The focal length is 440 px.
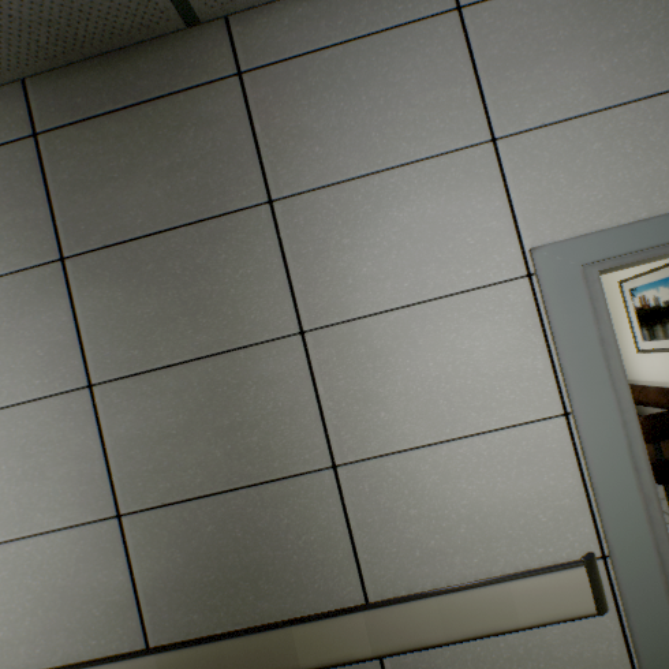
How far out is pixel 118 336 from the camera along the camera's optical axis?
1.66 metres

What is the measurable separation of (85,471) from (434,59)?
195cm

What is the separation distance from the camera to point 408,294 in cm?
153

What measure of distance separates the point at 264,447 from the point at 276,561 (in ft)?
1.33

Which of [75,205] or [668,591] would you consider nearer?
[668,591]

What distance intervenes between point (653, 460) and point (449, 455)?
3.31 meters

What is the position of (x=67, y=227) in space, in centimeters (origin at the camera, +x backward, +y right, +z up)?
(-172, -99, 40)

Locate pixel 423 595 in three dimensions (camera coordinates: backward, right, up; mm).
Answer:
(-1408, 302, -877)

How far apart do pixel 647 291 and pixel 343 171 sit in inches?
179

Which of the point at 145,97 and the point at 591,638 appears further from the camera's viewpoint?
the point at 145,97

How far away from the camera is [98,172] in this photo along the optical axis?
1.71 metres

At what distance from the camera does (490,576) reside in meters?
1.42

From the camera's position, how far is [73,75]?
1.75 meters

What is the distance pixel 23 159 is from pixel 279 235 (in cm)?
103

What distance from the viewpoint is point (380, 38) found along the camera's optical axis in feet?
5.26

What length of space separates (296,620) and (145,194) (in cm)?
161

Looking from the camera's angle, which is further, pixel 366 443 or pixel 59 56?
pixel 59 56

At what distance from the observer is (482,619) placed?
138 centimetres

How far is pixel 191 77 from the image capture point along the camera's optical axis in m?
1.69

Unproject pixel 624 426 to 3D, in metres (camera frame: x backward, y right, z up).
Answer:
(-1.37, 0.96, -0.31)

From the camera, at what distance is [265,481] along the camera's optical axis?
5.09 feet
